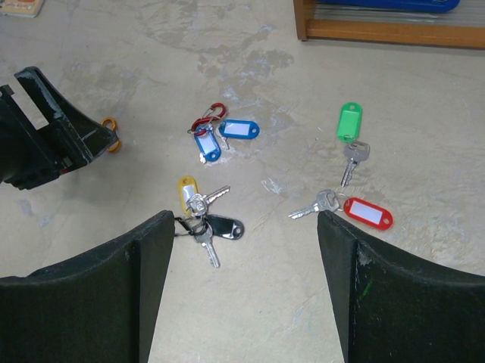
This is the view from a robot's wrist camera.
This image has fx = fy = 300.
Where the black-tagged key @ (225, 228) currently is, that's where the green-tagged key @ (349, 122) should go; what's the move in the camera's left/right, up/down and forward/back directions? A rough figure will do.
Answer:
136 mm to the left, 116 mm down, 5 mm forward.
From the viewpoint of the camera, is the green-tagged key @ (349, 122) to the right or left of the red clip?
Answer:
Right.
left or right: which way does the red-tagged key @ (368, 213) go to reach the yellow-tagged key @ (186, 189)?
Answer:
Left.
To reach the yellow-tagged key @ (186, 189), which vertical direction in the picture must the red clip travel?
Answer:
Down.
